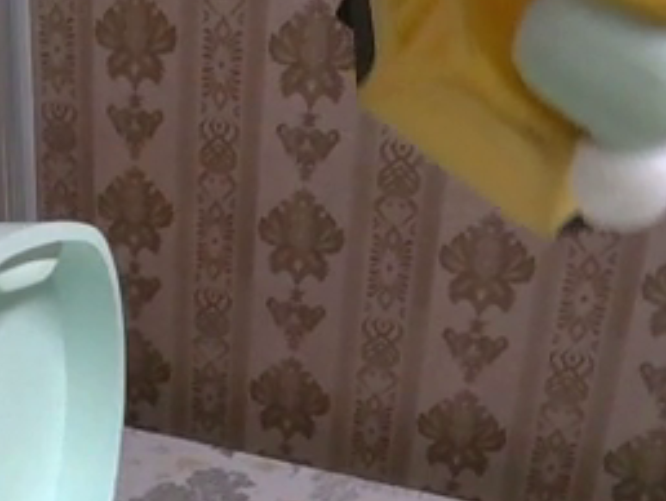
Seen from the camera, which is farther off, point [47, 386] or point [140, 21]? Reply in plain English. That would be point [140, 21].
How far into the scene is the earbud located at [615, 63], counting from the camera? Reply in plain English. It's about 10 cm away.
How far into the scene is point [595, 300], counting from the camera? Reply in plain English. 72 cm or so.
is the camera less than 200 cm away from point [60, 182]
Yes or no? yes
Estimate the camera's range to point [613, 458]. Reply in plain English. Estimated at 75 cm.
please estimate depth for point [145, 1]
Reply in plain English. Roughly 77 cm from the viewpoint.
please estimate depth for point [613, 104]
Reply in plain English. Roughly 11 cm from the viewpoint.
